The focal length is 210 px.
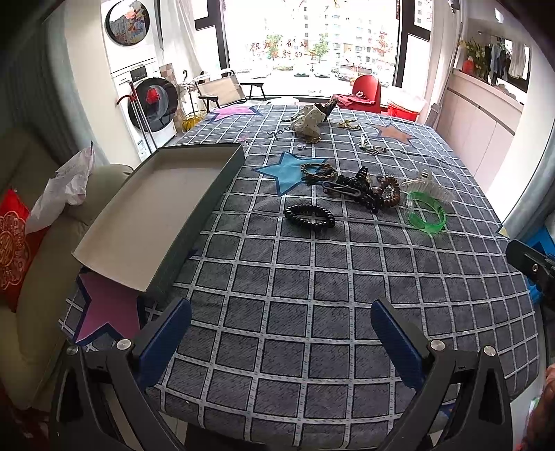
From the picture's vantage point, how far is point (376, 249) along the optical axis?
24.3 cm

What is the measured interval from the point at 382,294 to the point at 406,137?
473mm

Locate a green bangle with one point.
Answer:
(425, 215)

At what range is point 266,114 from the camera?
554 mm

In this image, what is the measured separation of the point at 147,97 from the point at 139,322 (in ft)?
5.908

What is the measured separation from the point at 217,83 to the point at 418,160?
1723mm

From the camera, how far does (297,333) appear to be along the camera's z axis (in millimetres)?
189

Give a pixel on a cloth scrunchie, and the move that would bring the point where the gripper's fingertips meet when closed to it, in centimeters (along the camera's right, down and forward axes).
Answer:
[308,120], offset (6.2, -28.5, 27.9)

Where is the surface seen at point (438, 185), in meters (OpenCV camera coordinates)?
(0.264, -0.087, 0.277)

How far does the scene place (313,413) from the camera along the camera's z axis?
0.450ft

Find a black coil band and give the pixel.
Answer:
(309, 215)

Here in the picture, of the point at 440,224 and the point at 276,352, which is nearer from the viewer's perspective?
the point at 276,352

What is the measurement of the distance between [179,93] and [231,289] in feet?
6.529

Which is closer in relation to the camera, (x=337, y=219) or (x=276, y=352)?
(x=276, y=352)

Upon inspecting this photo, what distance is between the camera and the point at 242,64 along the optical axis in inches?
64.66

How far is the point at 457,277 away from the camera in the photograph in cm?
20.6

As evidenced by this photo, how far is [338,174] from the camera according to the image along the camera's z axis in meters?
0.340

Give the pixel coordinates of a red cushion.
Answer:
(14,239)

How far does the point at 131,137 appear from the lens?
0.971 metres

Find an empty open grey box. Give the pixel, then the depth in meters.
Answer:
(149, 215), 0.296 meters

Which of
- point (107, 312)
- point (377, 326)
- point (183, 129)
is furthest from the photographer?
point (183, 129)

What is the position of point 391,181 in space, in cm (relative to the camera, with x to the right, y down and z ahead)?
(17.5, -8.7, 29.6)
